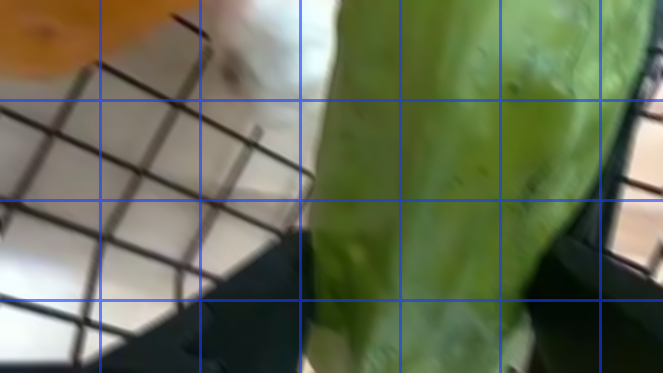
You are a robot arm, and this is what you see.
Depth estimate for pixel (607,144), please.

Around 8.2 cm.

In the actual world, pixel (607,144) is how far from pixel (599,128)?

Around 0.6 cm.

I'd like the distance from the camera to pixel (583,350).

Around 7.8 cm.

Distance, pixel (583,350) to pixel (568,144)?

Around 3.2 cm.

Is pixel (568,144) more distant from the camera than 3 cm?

Yes.

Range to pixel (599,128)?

Around 7.8 cm.

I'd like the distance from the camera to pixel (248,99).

Around 19.6 cm.

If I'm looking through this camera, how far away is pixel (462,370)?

Around 9.4 cm.

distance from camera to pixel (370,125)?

Around 8.1 cm.

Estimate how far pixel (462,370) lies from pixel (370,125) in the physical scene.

Around 4.8 cm.

